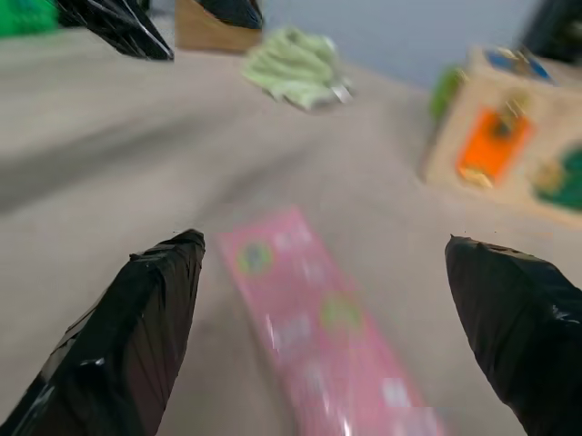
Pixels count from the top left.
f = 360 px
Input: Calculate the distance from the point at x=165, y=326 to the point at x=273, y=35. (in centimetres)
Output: about 51.5 cm
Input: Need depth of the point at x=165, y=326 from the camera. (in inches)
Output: about 2.8 in
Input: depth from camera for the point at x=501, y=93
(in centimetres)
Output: about 29.6 cm
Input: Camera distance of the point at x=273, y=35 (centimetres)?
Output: about 50.2 cm
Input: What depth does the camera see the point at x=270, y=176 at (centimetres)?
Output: about 32.8 cm
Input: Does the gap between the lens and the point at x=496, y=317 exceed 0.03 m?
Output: yes
